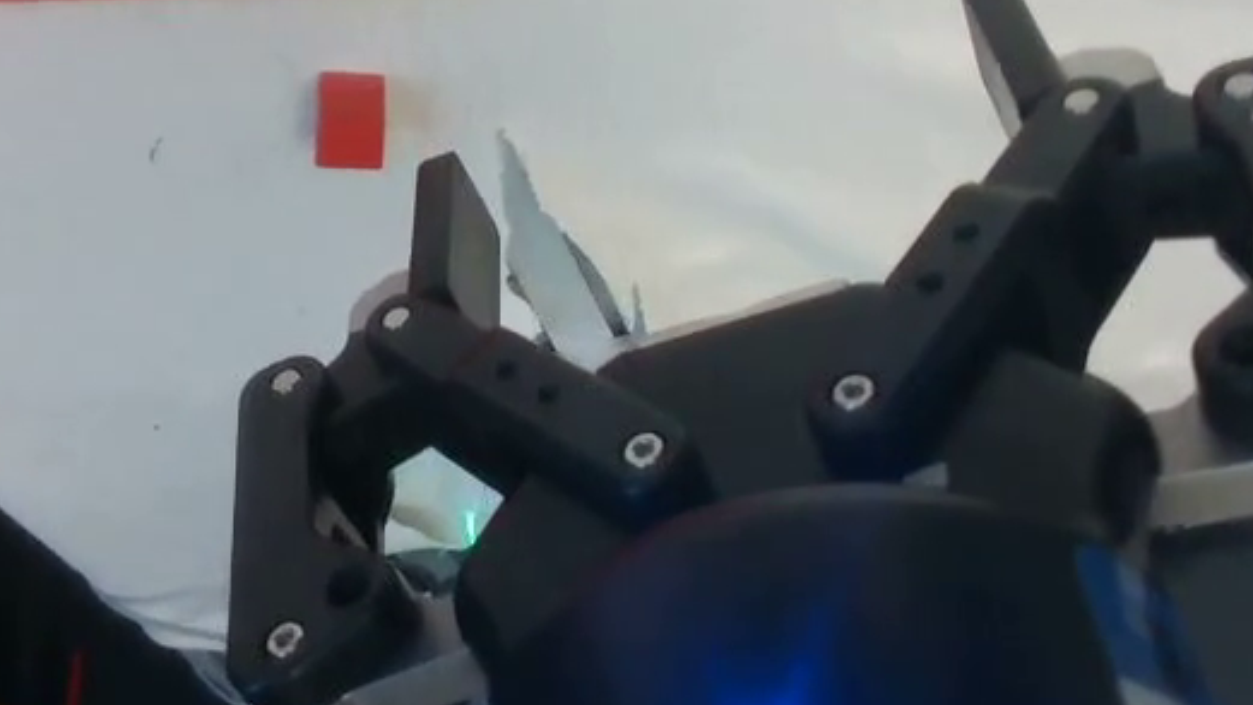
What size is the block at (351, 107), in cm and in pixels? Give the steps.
True size ≈ 4.1 cm
Opposite edges: (351, 73), (351, 169)
Size in pixels = 169 - 73 = 96 px
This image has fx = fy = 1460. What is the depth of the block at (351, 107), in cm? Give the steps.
Depth = focal length × true size / size in pixels = 1460 × 4.1 / 96 = 62.4 cm
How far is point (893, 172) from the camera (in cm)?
69.0
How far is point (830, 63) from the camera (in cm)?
63.7
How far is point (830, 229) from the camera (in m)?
0.718
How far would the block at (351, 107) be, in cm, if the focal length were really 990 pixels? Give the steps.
Depth = focal length × true size / size in pixels = 990 × 4.1 / 96 = 42.3 cm
